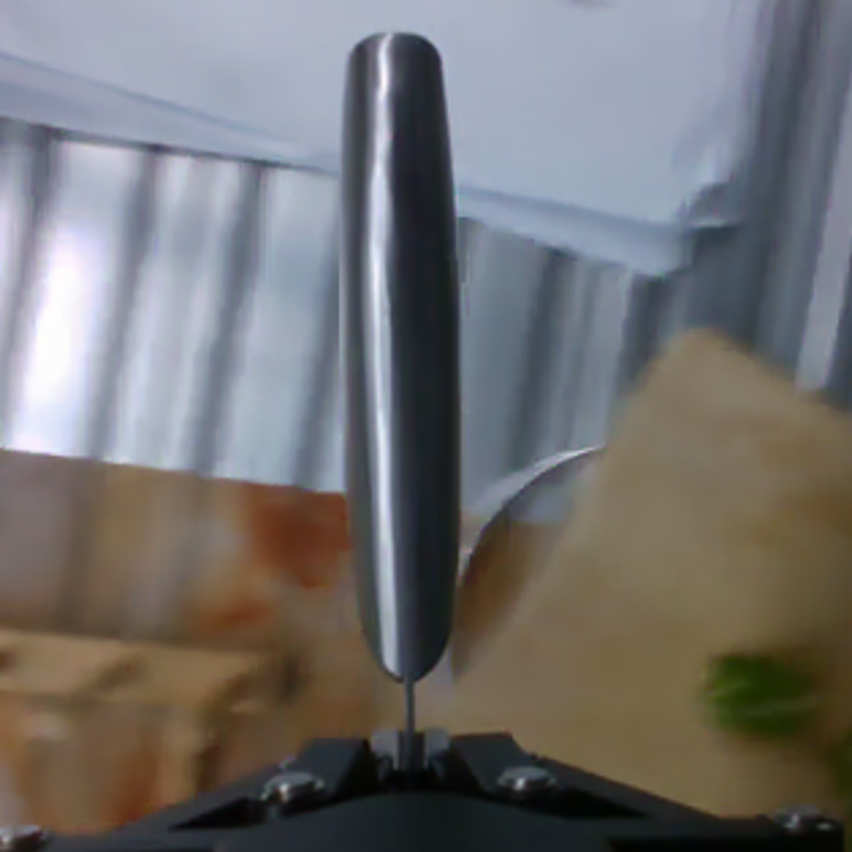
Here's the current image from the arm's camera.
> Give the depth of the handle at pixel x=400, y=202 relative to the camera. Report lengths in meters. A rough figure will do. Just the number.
0.15
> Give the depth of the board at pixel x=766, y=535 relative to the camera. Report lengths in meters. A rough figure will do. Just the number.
0.45
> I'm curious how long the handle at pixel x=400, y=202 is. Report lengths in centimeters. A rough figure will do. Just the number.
8
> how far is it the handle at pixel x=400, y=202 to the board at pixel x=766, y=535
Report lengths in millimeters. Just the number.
330
